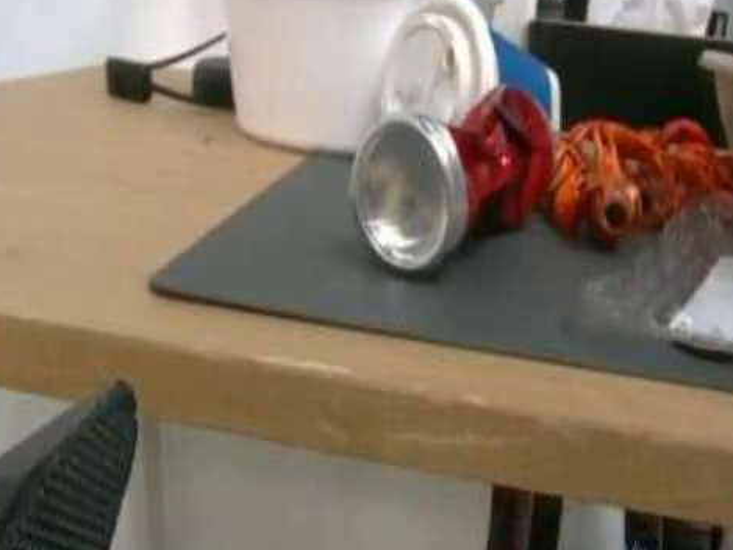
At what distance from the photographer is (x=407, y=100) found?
45.9cm

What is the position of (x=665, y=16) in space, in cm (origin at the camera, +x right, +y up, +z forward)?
(28.7, 18.4, 72.7)

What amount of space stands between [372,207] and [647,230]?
0.580 ft

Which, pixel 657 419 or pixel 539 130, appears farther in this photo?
pixel 539 130

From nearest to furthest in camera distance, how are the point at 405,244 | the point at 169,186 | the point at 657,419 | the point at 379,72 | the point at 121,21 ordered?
the point at 657,419, the point at 405,244, the point at 169,186, the point at 379,72, the point at 121,21

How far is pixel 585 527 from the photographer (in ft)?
3.79

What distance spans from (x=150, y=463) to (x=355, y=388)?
0.75 metres

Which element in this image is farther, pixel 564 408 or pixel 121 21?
pixel 121 21

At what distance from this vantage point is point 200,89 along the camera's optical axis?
2.182 ft

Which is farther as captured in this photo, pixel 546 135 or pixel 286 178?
pixel 286 178

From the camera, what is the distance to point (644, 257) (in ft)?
1.12

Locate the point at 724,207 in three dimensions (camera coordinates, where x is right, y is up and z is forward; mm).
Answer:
(193, 27, 406)

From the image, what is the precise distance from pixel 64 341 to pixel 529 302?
170 millimetres

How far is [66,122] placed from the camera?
1.834ft

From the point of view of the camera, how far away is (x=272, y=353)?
0.24 m

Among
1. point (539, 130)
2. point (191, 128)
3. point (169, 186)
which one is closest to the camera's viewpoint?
point (539, 130)

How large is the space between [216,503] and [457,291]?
771mm

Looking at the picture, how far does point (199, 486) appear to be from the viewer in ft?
3.30

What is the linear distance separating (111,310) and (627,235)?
26.2cm

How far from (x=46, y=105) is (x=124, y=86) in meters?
0.07

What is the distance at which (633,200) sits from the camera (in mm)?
356

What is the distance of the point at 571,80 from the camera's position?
2.328ft

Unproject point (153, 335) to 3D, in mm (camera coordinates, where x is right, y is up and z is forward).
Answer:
(-69, -15, 250)
